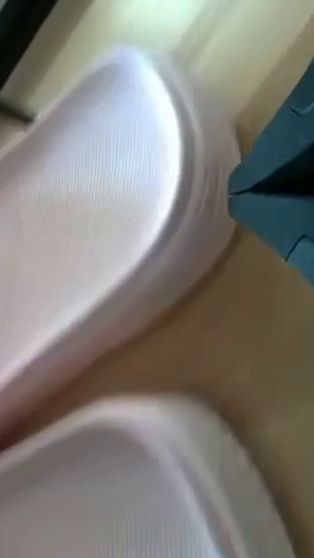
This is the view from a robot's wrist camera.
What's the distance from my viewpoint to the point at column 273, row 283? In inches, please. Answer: 5.1 inches
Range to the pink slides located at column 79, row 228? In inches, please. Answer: 5.6 inches
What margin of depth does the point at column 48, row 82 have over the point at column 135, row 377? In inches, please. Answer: 2.0 inches
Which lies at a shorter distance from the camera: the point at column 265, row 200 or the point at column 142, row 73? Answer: the point at column 265, row 200
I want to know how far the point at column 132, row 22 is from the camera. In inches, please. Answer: 6.9 inches
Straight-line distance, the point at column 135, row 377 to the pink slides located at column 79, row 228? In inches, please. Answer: 2.0 inches
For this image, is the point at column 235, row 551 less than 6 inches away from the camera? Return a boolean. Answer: true
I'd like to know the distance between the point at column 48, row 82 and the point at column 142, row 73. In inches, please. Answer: 3.6 inches
